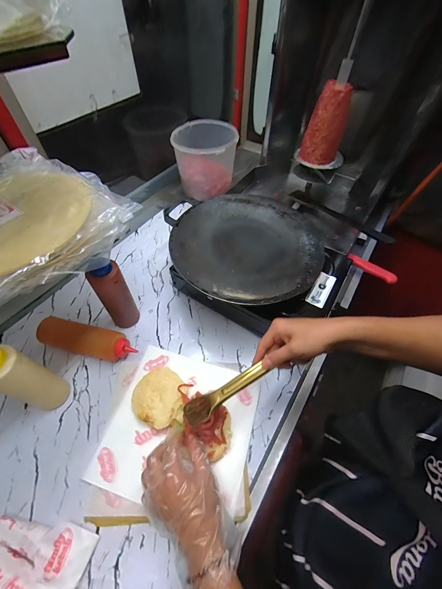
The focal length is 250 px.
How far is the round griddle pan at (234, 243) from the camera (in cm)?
56.4
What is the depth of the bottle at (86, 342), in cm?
54.2
